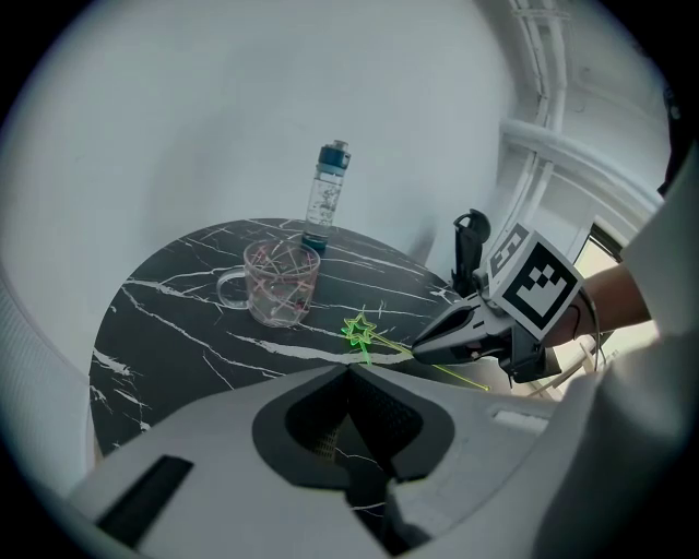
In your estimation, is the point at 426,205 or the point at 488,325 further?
the point at 426,205

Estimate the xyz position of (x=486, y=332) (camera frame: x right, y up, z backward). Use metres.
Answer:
(0.127, -0.047, -0.121)

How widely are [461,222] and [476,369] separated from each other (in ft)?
3.293

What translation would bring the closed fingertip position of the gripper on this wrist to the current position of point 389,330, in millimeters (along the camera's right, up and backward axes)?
(62, -29, -153)

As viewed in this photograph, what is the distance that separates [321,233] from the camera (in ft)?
1.351

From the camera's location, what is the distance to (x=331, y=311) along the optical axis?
0.856 feet

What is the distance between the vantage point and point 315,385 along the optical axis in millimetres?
74

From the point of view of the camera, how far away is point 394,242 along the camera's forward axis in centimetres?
112.8

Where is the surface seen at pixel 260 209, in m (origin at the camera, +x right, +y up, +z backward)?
(-0.344, 0.285, -0.579)

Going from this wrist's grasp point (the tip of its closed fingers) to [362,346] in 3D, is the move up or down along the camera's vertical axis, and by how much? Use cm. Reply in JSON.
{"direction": "down", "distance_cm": 3.8}

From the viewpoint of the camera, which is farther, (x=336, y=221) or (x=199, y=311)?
(x=336, y=221)

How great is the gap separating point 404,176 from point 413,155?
0.437 ft

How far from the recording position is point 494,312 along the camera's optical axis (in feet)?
0.416

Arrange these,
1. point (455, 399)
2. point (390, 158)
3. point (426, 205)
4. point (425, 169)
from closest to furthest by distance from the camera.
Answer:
point (455, 399), point (390, 158), point (425, 169), point (426, 205)

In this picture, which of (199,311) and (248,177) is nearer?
(199,311)

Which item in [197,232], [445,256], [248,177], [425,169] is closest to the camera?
[197,232]

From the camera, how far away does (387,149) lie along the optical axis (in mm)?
684

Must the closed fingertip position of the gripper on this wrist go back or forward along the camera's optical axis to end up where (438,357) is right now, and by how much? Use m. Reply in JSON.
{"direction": "forward", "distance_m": 0.056}

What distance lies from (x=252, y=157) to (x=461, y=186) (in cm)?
150.1

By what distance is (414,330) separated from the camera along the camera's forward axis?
28.0cm

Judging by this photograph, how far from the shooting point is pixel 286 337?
198 millimetres

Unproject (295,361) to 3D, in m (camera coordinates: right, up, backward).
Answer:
(-0.060, -0.094, -0.175)

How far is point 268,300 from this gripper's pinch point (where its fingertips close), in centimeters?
12.1

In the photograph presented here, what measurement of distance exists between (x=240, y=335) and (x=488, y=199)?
2405 millimetres

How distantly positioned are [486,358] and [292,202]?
0.812m

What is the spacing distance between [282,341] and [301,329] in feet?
0.107

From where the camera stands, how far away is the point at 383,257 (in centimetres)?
53.1
